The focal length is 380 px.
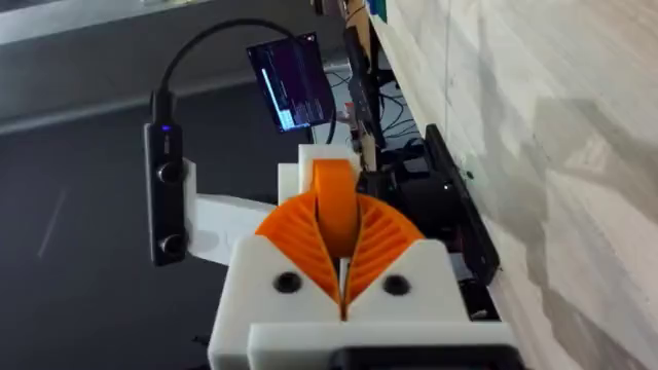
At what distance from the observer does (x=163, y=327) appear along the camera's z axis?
2052mm

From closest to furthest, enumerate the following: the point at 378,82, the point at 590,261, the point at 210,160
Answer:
the point at 590,261, the point at 378,82, the point at 210,160

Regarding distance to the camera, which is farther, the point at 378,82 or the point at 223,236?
the point at 378,82

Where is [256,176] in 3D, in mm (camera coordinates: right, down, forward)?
(-636, -27, 3111)

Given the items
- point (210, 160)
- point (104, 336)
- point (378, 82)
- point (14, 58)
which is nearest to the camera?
point (378, 82)

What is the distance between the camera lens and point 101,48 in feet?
11.910

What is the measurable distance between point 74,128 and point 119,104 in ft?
1.703

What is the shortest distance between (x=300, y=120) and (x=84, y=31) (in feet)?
8.619

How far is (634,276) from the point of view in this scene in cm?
19.6

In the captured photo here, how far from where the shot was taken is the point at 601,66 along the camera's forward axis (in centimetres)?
18.9

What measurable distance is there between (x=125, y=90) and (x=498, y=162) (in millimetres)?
4396

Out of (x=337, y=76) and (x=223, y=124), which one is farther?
(x=223, y=124)

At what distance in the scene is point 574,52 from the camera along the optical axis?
0.206 meters

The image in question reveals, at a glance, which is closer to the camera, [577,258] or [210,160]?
[577,258]

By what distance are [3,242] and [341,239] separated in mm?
3480

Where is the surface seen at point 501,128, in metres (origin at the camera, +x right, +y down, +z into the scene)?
(0.138, -0.042, 0.309)

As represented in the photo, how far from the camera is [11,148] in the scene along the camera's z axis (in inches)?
140.36

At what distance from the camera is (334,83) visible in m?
2.405

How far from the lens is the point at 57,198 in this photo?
2954 millimetres

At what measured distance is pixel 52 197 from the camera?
9.743 feet

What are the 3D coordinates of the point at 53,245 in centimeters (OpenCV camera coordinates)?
(-193.8, 45.6, 260.3)

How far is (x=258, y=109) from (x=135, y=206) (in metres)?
1.400

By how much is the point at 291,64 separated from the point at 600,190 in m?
2.015
